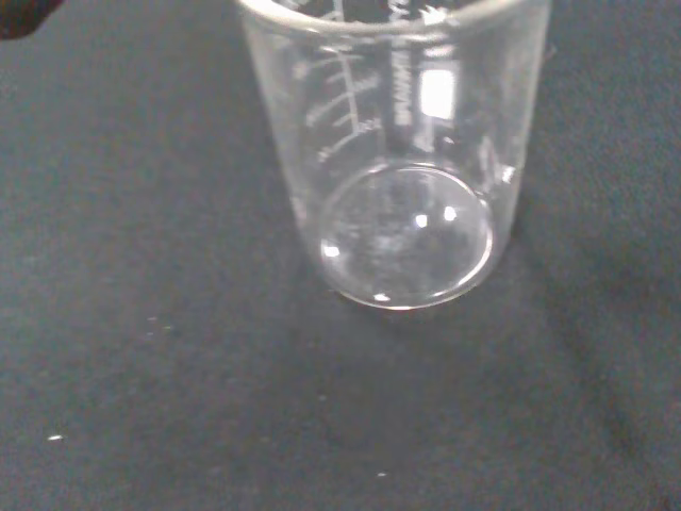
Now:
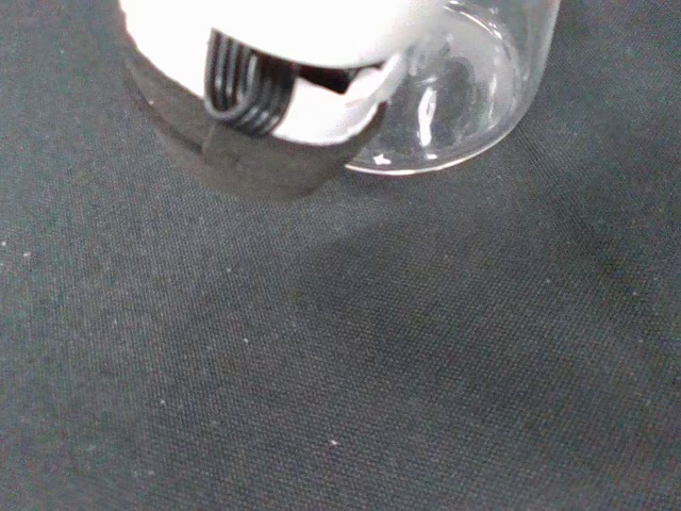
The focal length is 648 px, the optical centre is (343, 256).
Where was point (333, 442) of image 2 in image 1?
[379, 473]
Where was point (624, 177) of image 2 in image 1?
[598, 285]
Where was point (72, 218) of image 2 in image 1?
[198, 302]
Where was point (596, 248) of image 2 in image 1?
[573, 340]
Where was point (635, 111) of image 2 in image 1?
[611, 233]
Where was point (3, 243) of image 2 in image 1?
[150, 319]
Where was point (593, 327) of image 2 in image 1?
[566, 399]
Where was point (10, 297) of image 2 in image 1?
[157, 359]
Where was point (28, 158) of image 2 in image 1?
[165, 254]
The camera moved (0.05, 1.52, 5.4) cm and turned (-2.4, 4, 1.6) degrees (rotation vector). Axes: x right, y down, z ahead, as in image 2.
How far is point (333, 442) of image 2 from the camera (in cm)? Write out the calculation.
In image 1: (379, 473)
Lens distortion: small
With the camera's turn undone = (379, 473) rotated by (2.4, -4, -1.6) degrees = (339, 442)
Shift in x = 339 - 333 = 6 px, too small to triangulate
Estimated depth: about 11.2 cm
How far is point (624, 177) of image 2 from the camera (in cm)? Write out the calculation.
In image 1: (598, 285)
Lens distortion: small
With the camera's turn undone = (598, 285) rotated by (2.4, -4, -1.6) degrees = (547, 251)
Shift in x = 547 - 624 = -77 px
Pixels from centre = 547 - 343 = 204 px
Depth = (focal length * move right - pixels from centre * move ahead) / shift = (648 * 0.05 - 204 * 5.4) / (-77) = (32.4 - 1101.6) / (-77) = -1069.2 / (-77) = 13.9 cm
